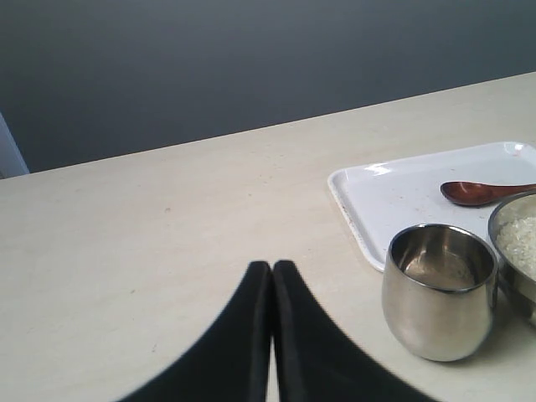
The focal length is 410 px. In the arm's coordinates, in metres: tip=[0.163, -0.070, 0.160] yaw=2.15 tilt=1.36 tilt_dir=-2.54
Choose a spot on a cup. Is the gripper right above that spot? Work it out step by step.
Cup: at (440, 290)
Spot straight below the gripper: below the picture
Gap right in the picture: about 0.101 m
Gap up in the picture: about 0.106 m
Picture right, in the arm's axes = (cos(yaw), sin(yaw)) = (cos(2.15), sin(2.15)) = (-0.547, 0.837)
Picture up, in the arm's axes = (-sin(yaw), cos(yaw)) = (-0.837, -0.547)
Move = gap right * picture right + gap up * picture up = 0.101 * (-0.547, 0.837) + 0.106 * (-0.837, -0.547) = (-0.144, 0.027) m
Goal = tip + move = (0.163, -0.070) + (-0.144, 0.027) = (0.019, -0.043) m
Distance to move = sqrt((-0.144)^2 + 0.027^2) = 0.147 m
Lined up (within 0.02 m)? 0.147 >= 0.02, so no
